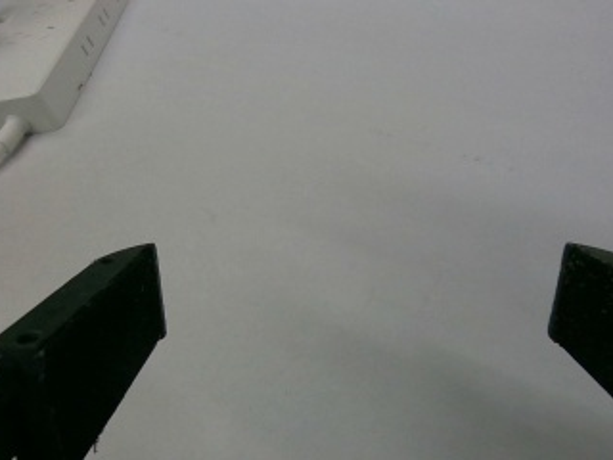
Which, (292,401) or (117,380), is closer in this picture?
(117,380)

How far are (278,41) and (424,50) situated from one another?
0.310 ft

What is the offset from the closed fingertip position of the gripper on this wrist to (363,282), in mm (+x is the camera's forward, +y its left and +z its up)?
(37, -9, -12)

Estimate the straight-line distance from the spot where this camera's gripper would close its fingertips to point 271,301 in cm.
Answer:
4.9

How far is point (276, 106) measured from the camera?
225 millimetres

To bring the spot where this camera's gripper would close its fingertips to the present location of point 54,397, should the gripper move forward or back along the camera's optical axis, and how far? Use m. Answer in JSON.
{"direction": "back", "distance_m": 0.052}

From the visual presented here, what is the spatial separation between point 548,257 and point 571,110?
0.286ft

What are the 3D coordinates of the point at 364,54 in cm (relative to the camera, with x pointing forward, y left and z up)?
(24.5, -3.5, 10.4)

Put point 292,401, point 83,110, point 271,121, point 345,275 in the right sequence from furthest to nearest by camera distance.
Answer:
point 83,110
point 271,121
point 345,275
point 292,401

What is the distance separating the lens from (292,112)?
0.220 m

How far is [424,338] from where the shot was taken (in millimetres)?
133

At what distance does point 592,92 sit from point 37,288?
0.262 metres

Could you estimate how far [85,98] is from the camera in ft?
0.864

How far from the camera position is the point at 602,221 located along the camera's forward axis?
14.8 centimetres

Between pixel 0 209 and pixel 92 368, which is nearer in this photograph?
pixel 92 368

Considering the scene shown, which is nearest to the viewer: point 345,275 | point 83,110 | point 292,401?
point 292,401

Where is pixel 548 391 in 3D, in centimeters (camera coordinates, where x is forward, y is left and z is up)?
(11.7, -6.9, -4.6)

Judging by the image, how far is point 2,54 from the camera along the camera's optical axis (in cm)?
26.5

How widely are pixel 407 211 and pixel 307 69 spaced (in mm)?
123

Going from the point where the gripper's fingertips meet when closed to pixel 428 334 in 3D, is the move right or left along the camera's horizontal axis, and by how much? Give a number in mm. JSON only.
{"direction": "right", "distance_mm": 27}

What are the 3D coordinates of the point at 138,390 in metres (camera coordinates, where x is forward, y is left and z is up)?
(0.138, 0.055, -0.053)

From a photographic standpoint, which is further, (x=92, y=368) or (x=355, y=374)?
(x=355, y=374)

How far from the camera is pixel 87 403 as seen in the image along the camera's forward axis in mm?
67

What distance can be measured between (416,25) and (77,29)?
22.0 cm

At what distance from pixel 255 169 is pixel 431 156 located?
0.081 metres

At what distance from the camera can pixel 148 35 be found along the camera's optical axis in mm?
307

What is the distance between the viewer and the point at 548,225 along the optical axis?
0.151 meters
